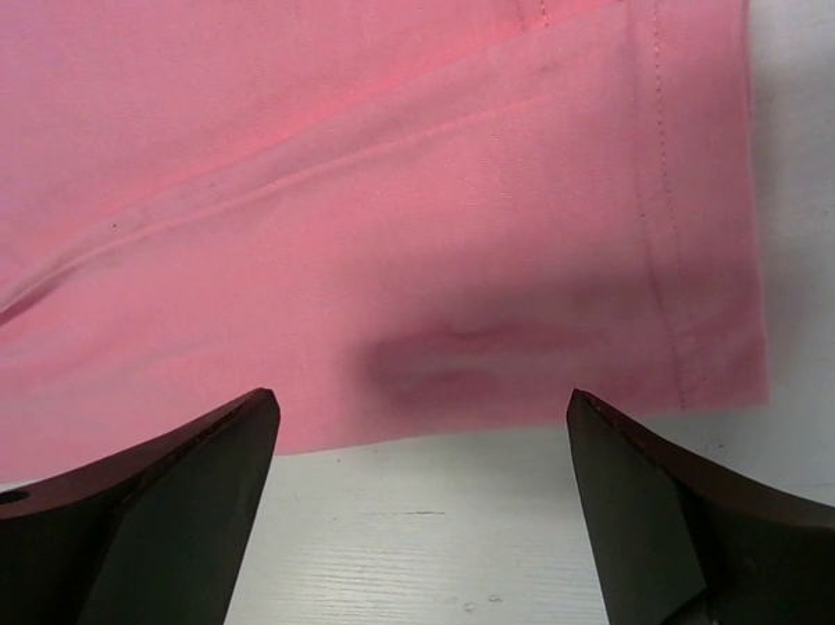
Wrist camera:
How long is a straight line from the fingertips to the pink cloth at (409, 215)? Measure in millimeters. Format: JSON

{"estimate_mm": 58}

